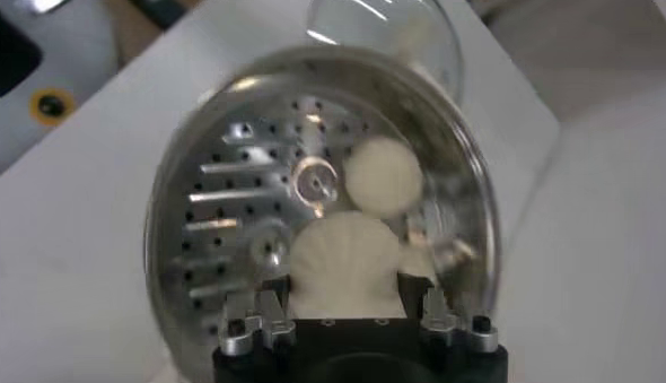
- Compare the depth of pixel (29, 287) and pixel (580, 224); which is closer to the camera? Reply in plain English.
- Pixel (29, 287) is nearer.
- dist pixel (488, 276) to pixel (580, 224)? Give it in centimetres. Reply in plain English.
- 33.9 cm or so.
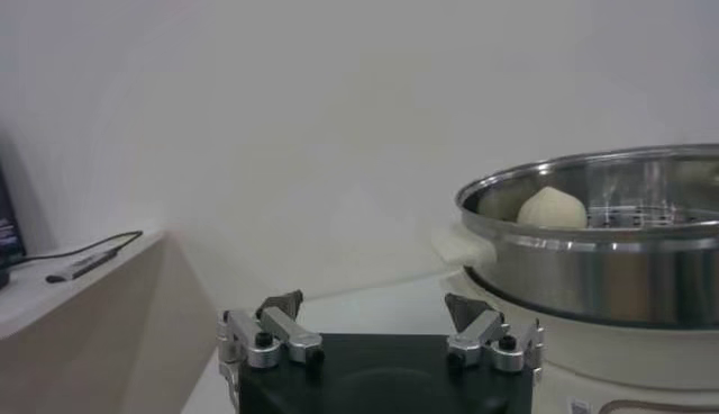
- Compare the depth of pixel (460, 170) and pixel (516, 189); which is closer to the camera? Reply in plain English.
- Pixel (516, 189) is nearer.
- dist pixel (460, 170) to pixel (41, 360)? Give it in centimetres. Reply in plain English.
- 91.5 cm or so.
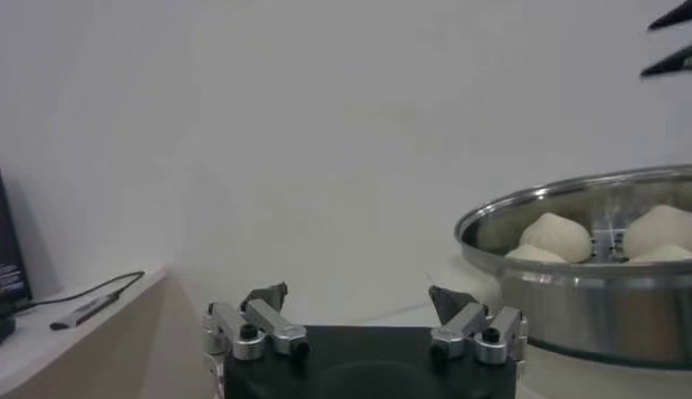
- dist pixel (371, 225) to pixel (683, 143)? Give it in centimetres. Reply in plain English.
- 57.5 cm or so.
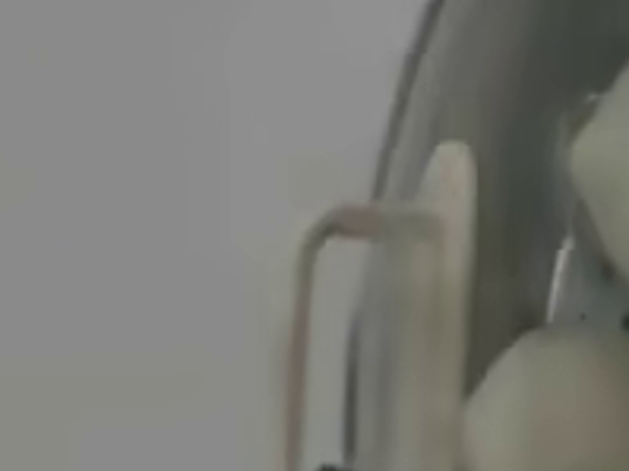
- dist pixel (207, 45) to pixel (235, 191)? Give it in centimetres. Reply in plain English.
- 8.3 cm or so.
